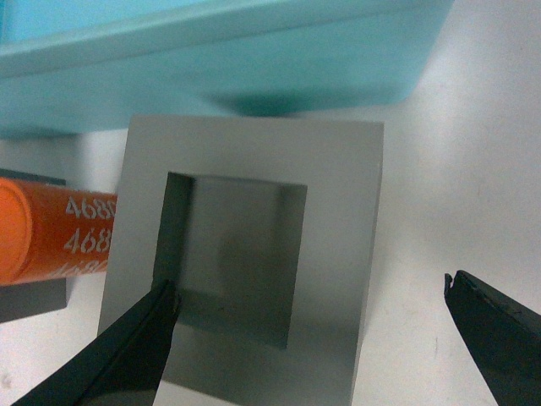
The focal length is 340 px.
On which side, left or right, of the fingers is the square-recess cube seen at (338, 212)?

right

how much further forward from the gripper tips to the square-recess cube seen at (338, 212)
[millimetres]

12

